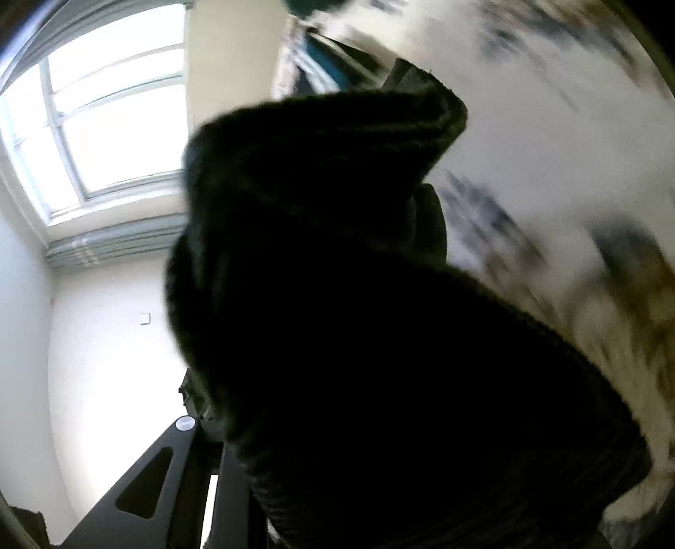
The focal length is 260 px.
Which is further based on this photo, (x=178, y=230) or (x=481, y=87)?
(x=178, y=230)

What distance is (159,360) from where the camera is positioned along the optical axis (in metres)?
1.494

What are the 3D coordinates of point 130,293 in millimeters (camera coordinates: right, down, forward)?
(-1687, 50, 1670)

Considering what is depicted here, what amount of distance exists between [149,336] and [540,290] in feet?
6.931

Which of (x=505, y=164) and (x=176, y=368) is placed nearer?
(x=505, y=164)

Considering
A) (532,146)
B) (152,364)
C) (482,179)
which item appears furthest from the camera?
(152,364)

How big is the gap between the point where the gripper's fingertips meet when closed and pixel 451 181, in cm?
16.0

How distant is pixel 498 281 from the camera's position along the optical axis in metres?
0.157

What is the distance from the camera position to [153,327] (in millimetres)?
1610

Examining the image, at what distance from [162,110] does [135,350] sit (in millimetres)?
1669

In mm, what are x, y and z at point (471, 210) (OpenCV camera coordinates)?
(99, -56, 170)

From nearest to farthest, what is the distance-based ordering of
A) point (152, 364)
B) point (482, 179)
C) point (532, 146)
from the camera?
1. point (532, 146)
2. point (482, 179)
3. point (152, 364)

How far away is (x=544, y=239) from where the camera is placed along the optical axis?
117 mm

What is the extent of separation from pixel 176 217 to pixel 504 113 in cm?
237.0

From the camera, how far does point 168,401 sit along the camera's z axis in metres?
1.352

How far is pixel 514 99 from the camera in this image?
10.6 centimetres

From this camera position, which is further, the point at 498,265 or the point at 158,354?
the point at 158,354

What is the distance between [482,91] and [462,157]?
0.059 meters

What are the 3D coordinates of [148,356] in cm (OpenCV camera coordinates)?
(-133.7, 49.1, 147.2)

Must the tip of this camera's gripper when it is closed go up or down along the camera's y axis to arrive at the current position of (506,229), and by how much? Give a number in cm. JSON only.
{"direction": "up", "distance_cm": 7.5}

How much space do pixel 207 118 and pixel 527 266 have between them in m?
1.689

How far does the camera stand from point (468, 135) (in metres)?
0.154

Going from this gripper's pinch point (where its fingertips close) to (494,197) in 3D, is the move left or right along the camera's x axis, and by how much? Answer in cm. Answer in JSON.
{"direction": "right", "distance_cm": 10.6}

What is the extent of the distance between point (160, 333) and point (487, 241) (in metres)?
2.051

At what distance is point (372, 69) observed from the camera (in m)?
0.273

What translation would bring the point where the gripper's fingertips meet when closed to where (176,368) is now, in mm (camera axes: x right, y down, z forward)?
(-1105, 522, 1385)

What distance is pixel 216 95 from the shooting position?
105.8cm
